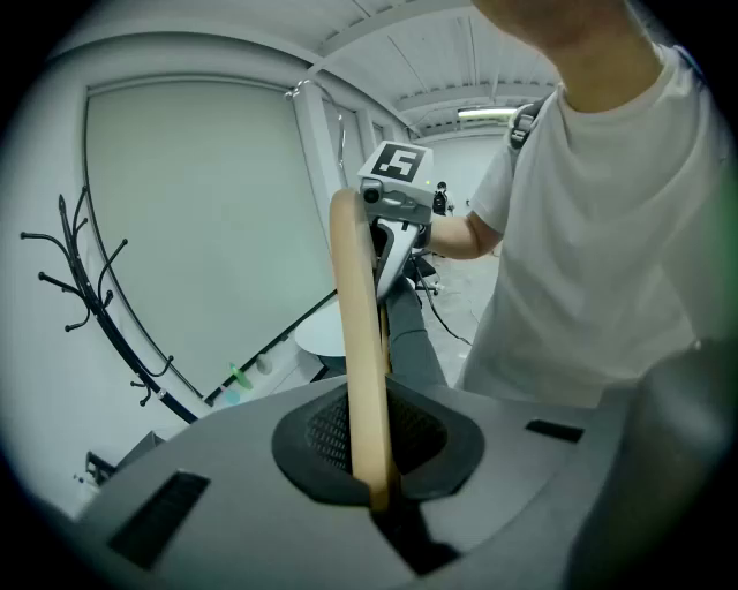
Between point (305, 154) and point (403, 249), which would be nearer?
point (403, 249)

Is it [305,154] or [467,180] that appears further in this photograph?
[467,180]

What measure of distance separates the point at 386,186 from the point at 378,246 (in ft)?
0.234

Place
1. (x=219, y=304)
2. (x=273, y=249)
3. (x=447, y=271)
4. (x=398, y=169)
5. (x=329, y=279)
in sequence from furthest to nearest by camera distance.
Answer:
1. (x=447, y=271)
2. (x=329, y=279)
3. (x=273, y=249)
4. (x=219, y=304)
5. (x=398, y=169)

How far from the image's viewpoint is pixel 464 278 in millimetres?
2502

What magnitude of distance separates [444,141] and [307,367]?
16.134 feet

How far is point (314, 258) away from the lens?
155.9 centimetres

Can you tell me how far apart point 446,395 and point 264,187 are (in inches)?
60.47

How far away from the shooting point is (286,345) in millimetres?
1357

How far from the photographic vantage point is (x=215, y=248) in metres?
0.861

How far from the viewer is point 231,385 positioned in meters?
1.021

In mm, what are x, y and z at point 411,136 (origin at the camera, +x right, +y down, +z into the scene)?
(897, -3467, 2991)

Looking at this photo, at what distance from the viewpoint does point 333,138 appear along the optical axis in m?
1.471

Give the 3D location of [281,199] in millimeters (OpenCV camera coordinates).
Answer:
(-700, -750, 1198)

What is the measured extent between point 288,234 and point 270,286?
1.468ft

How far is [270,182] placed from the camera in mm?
1086

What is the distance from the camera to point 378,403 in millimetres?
73

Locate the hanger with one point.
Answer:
[362,345]
